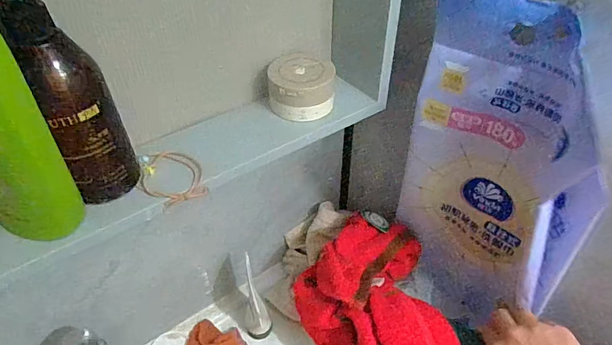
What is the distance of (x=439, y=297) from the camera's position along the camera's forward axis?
533mm

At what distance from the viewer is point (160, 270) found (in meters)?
0.53

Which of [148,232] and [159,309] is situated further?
[159,309]

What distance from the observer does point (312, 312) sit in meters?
0.50

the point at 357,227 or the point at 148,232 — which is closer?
the point at 148,232

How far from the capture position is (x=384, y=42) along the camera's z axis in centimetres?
41.1

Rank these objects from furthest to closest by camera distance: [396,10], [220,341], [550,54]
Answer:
[220,341], [396,10], [550,54]

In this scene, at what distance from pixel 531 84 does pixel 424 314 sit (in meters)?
0.25

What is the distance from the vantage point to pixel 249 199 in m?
0.57

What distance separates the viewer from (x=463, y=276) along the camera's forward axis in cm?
51.4

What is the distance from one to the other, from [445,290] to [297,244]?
8.97 inches

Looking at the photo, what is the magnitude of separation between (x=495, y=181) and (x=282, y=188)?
27.9 cm

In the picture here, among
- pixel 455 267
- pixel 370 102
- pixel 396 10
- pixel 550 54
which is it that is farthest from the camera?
pixel 455 267

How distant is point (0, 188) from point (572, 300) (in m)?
0.50

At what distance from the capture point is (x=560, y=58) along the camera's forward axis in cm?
32.6

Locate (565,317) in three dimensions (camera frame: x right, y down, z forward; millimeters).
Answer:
(265, 148, 432)

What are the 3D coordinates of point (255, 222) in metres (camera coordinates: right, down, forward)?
(-0.071, 0.070, 0.595)

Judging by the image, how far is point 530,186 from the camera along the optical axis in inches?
15.76

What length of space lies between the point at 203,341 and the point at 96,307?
162mm

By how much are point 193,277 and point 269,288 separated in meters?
0.14

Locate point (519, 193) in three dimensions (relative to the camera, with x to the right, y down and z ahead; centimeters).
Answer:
(20.8, 2.0, 41.2)

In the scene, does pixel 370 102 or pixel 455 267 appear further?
pixel 455 267

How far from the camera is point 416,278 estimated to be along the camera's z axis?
54.2 cm
